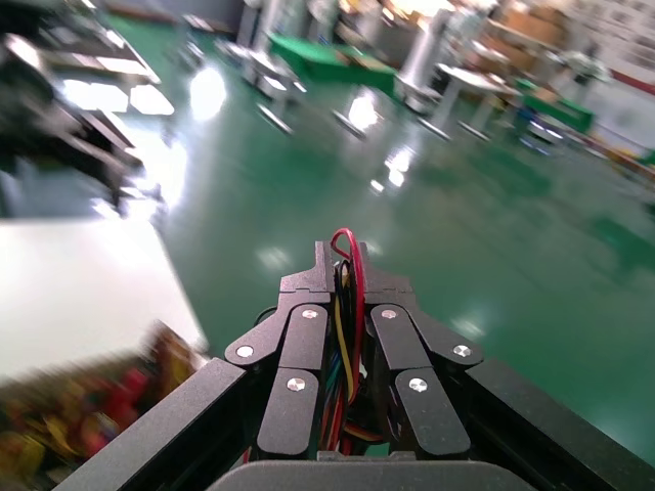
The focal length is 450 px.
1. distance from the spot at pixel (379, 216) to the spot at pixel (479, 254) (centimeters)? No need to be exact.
about 62 centimeters
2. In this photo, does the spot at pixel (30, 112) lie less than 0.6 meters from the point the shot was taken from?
yes
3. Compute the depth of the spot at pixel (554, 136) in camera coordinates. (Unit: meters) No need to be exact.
about 4.48 meters
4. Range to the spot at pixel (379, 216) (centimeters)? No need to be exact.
about 261 centimeters
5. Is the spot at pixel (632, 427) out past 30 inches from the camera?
yes
